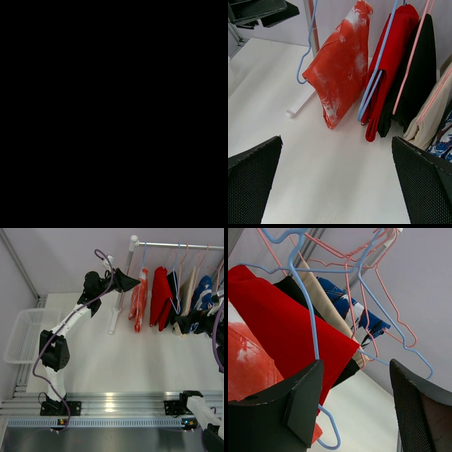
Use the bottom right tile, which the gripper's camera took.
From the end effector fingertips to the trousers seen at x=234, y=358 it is 6 inches.
